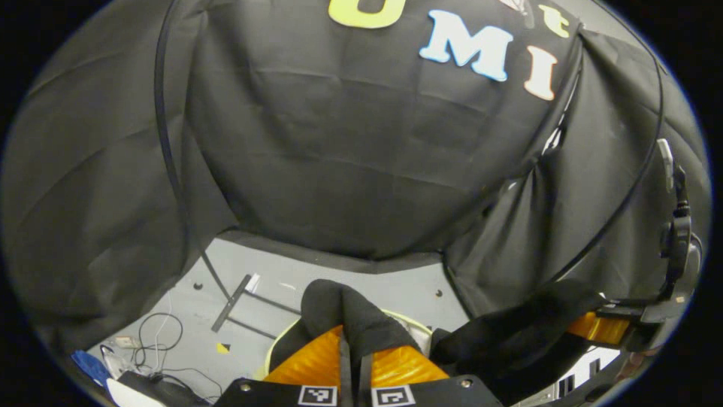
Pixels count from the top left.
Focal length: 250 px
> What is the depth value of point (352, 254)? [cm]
About 121 centimetres
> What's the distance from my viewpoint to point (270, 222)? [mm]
About 1085 millimetres
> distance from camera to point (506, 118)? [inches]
About 28 inches
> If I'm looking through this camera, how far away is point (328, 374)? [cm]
About 8 centimetres
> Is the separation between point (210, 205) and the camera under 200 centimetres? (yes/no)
Yes
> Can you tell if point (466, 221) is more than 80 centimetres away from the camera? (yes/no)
Yes
